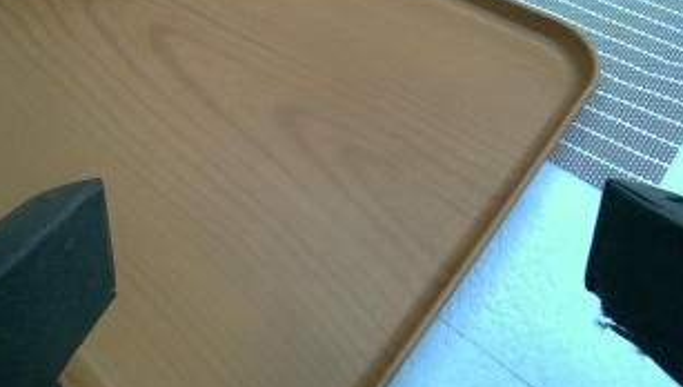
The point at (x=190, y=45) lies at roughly 10.1 in from the camera.
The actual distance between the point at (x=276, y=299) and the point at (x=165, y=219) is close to 2.4 in.
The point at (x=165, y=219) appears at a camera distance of 8.1 in.
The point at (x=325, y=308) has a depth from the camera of 7.4 in.
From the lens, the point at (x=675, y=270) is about 3.0 in away.
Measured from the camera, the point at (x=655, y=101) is 9.3 in away.
